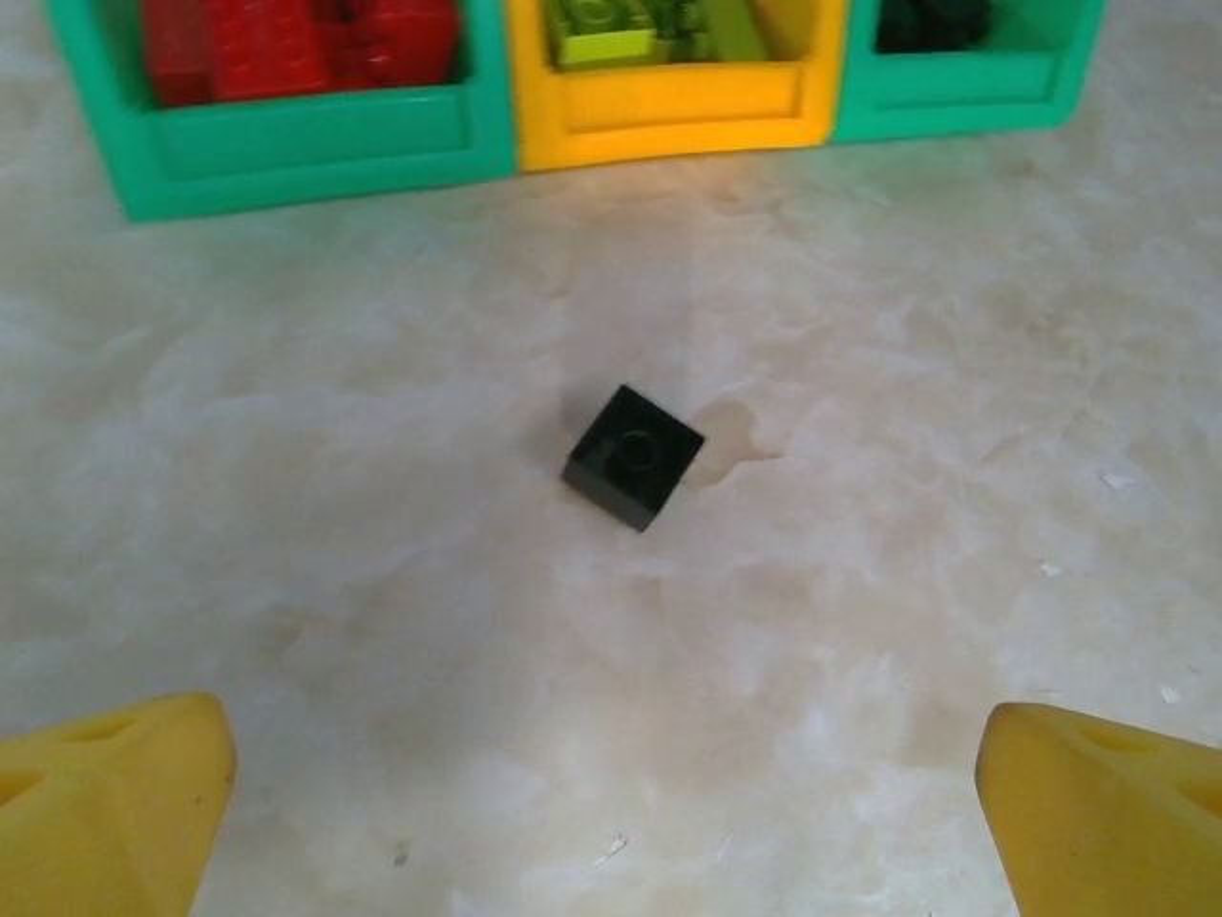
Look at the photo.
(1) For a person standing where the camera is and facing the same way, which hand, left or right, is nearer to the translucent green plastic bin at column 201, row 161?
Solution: Left
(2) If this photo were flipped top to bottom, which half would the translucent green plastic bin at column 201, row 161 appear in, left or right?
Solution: Left
